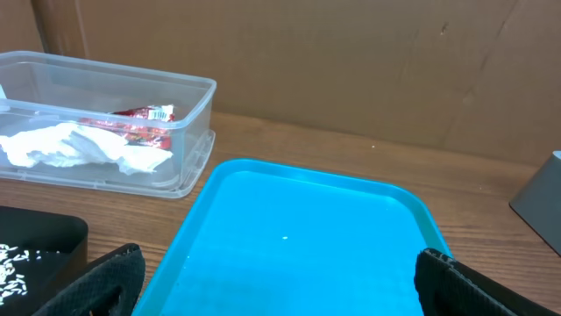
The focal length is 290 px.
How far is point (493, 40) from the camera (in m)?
0.506
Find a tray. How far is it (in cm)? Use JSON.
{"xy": [301, 240], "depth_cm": 32.7}
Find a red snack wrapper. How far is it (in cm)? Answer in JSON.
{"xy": [143, 135], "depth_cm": 31.9}
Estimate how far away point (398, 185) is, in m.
0.465
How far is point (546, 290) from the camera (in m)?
0.322
